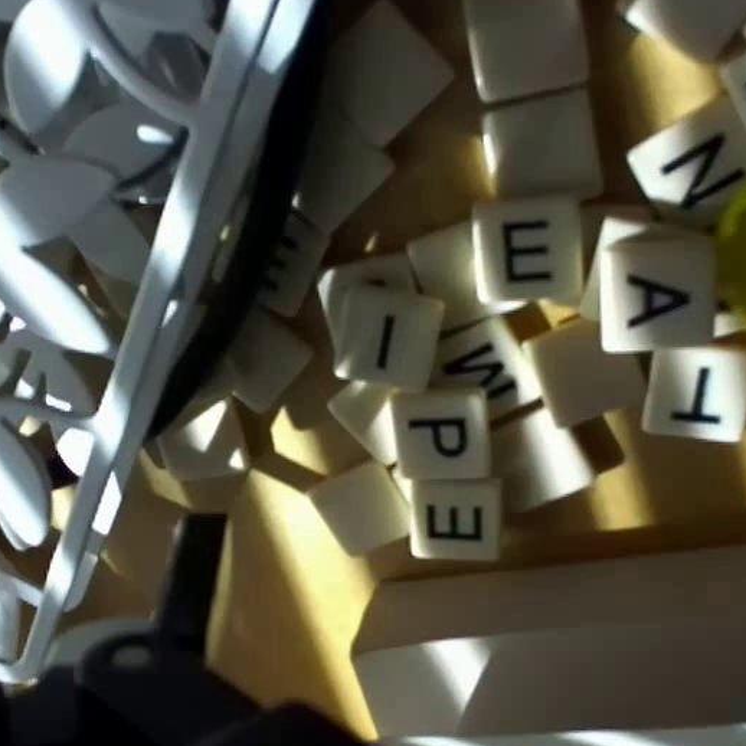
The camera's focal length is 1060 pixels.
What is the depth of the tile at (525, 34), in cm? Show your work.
Real size: about 1.9 cm
Endpoints: (469, 46), (582, 23)
Size in pixels = sqrt((582 - 469)^2 + (46 - 23)^2) = 115 px
Depth = focal length * real size / size in pixels = 1060 * 1.9 / 115 = 17.5 cm
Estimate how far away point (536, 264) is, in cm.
18.9
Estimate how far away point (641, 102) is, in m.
0.181
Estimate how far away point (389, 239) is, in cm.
20.3
